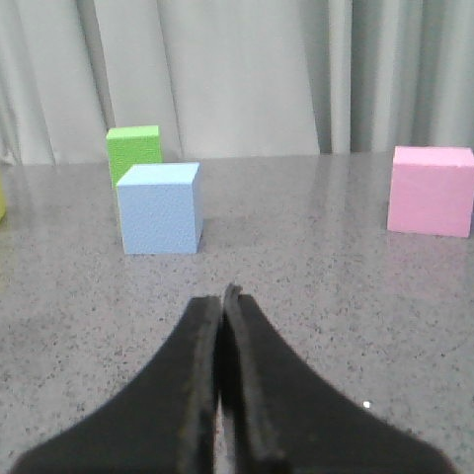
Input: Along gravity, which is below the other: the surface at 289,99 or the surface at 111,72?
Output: the surface at 289,99
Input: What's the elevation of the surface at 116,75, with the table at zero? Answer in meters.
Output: 0.121 m
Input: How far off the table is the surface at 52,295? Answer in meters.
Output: 0.000 m
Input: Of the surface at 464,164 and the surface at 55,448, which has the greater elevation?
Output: the surface at 55,448
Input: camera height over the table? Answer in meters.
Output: 0.167 m
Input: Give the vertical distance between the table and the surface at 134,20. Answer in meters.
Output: 0.186 m
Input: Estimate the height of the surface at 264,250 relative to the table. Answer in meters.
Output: 0.000 m
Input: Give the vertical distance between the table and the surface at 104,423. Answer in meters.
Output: 0.121 m
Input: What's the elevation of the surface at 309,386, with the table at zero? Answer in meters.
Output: 0.117 m
